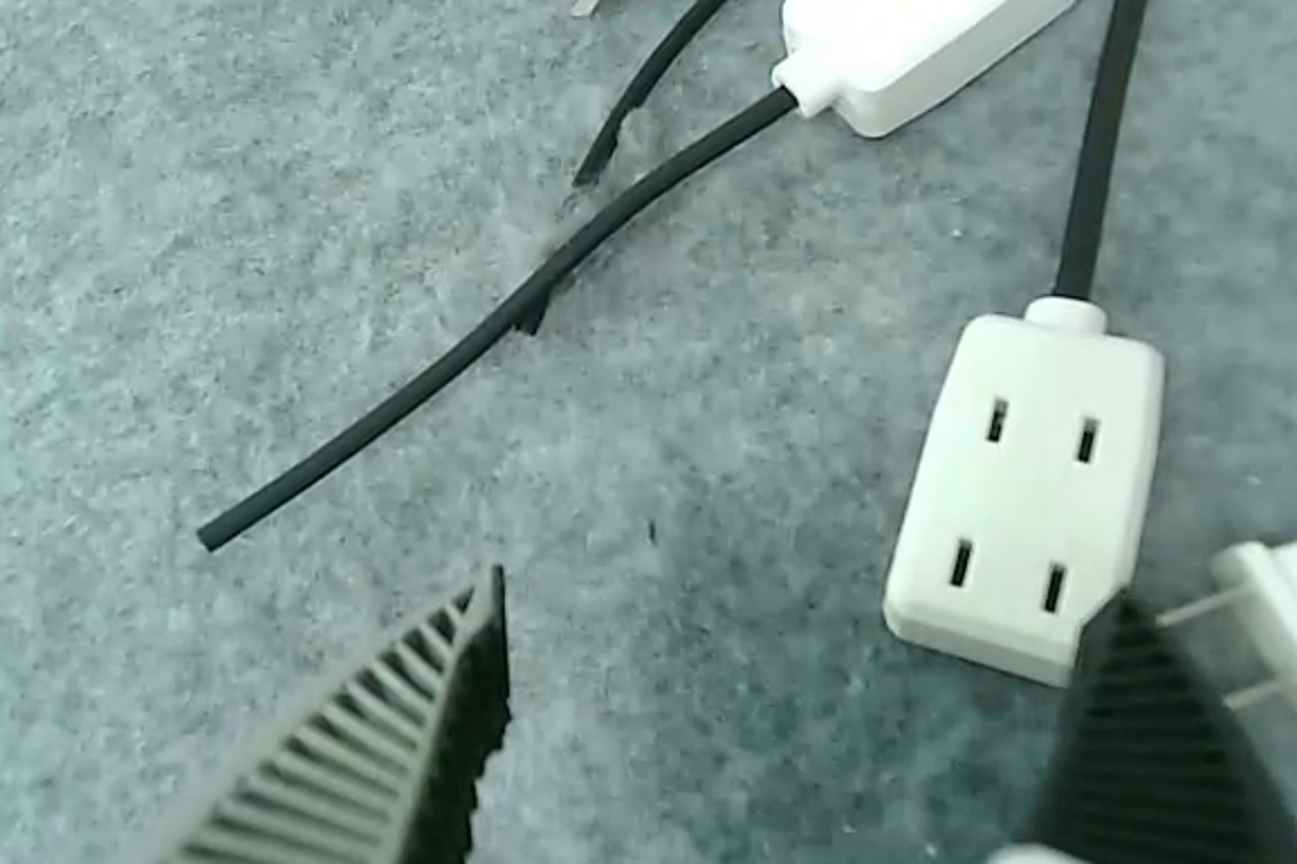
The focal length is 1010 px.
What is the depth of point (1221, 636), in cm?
14.6
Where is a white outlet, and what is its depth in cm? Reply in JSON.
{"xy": [1022, 499], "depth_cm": 14.0}
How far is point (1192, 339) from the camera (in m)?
0.162
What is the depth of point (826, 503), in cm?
16.7
